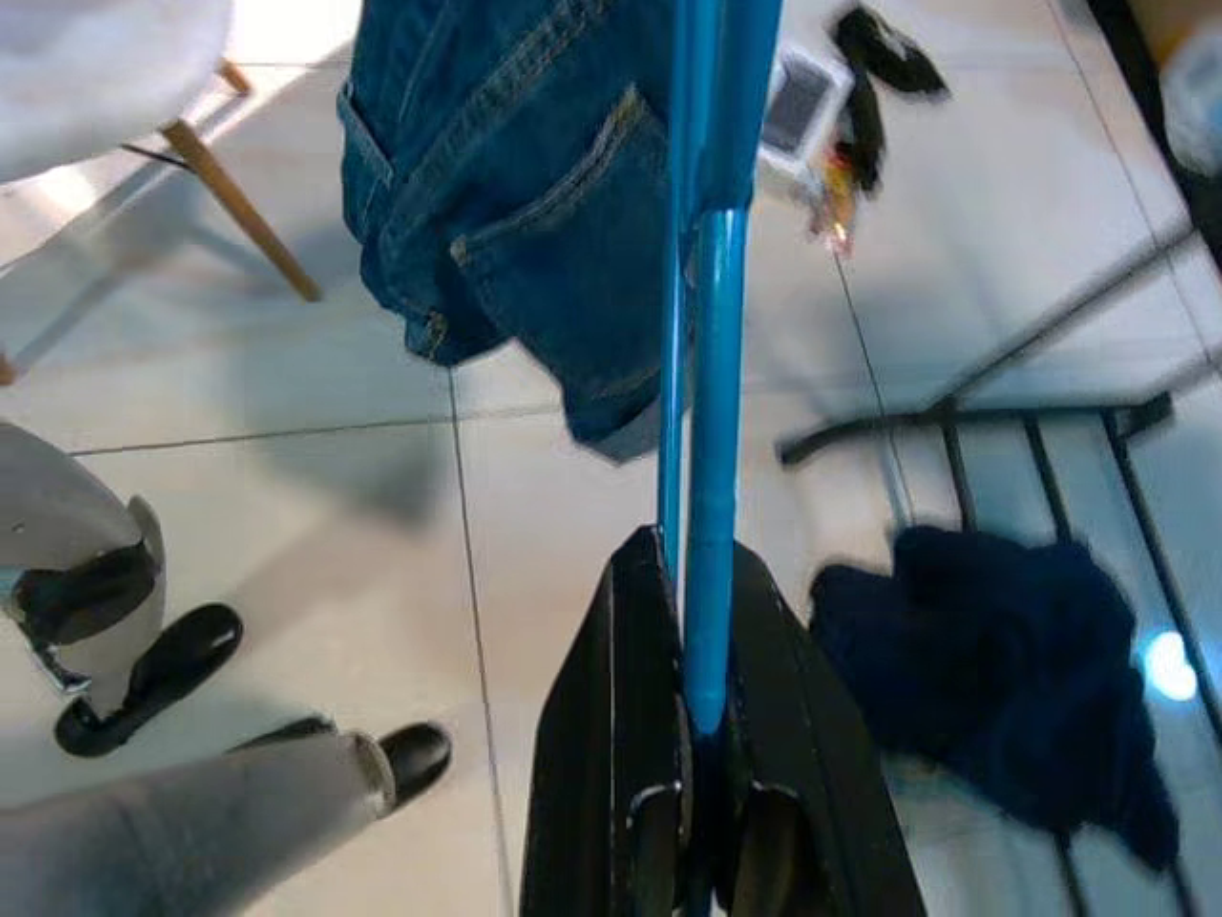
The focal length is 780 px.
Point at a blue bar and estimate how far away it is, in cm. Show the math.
Position in the image: (722, 228)
Opposite edges: (702, 736), (724, 211)
Size in the image = √((724 - 702)² + (736 - 211)²) = 525 px
Real size ≈ 4.6 cm
Distance = focal length · real size / size in the image = 780 · 4.6 / 525 = 6.8 cm
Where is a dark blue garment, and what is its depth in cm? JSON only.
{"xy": [506, 123], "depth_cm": 29.8}
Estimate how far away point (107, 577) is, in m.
0.50
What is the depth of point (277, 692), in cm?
79.1
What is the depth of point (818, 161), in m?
1.03
